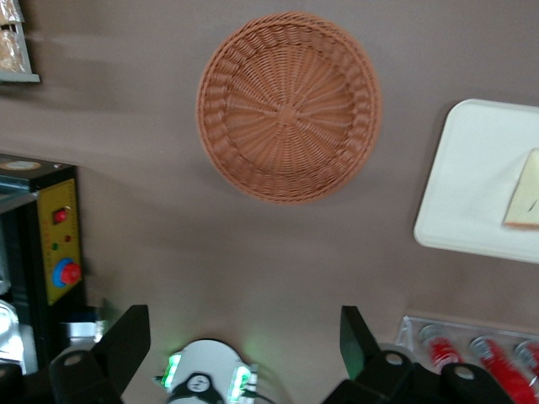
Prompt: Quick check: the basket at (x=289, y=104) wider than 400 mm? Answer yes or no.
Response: No

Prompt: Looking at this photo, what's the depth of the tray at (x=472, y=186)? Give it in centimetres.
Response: Approximately 57.8 cm

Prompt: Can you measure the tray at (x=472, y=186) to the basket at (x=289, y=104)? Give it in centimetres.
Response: Approximately 35.6 cm

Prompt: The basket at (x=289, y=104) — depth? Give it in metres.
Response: Approximately 0.552 m

